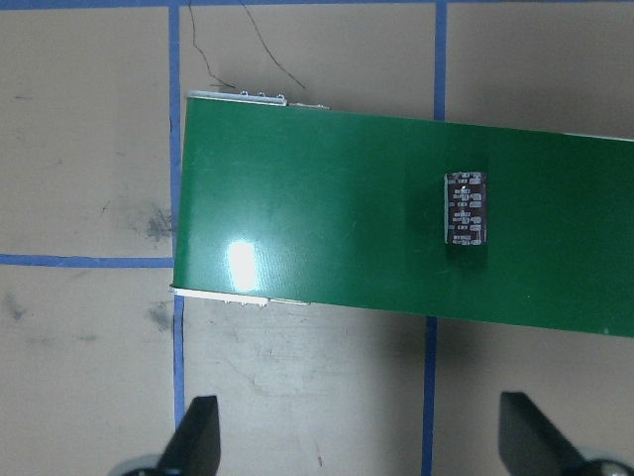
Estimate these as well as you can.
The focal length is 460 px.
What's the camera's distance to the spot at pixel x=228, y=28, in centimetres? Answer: I'd estimate 42.6 cm.
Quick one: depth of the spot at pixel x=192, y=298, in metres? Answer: It's about 0.449 m away.
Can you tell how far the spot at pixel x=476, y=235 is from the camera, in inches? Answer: 13.6 in or so.
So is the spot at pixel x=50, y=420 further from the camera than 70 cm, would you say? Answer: No
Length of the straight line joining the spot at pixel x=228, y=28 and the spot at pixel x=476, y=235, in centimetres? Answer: About 29.2 cm.
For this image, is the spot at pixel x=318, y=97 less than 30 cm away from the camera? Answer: No
